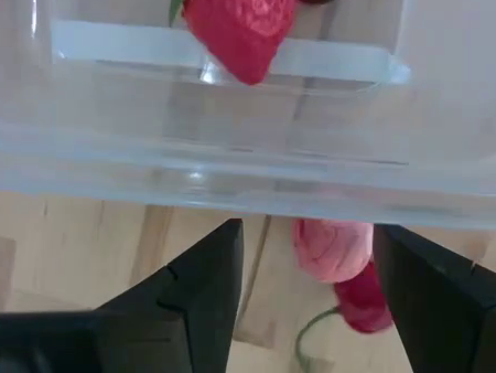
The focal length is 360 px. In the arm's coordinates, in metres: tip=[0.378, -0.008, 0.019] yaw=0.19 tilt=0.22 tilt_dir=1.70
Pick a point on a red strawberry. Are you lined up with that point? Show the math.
Red strawberry: pixel (239, 8)
Where the gripper would land: (313, 219)
Error right in the picture ~ -0.022 m
Error up in the picture ~ 0.062 m
Picture right, in the arm's axes = (cos(yaw), sin(yaw)) = (cos(0.19), sin(0.19)) = (0.982, 0.189)
Picture up, in the arm's axes = (-sin(yaw), cos(yaw)) = (-0.189, 0.982)
Move = error right * picture right + error up * picture up = -0.022 * (0.982, 0.189) + 0.062 * (-0.189, 0.982) = (-0.033, 0.057) m
New position = tip + move = (0.378, -0.008) + (-0.033, 0.057) = (0.345, 0.049) m
Distance to move = sqrt((-0.033)**2 + 0.057**2) = 0.066 m
Lined up (within 0.02 m)? 0.066 >= 0.02, so no
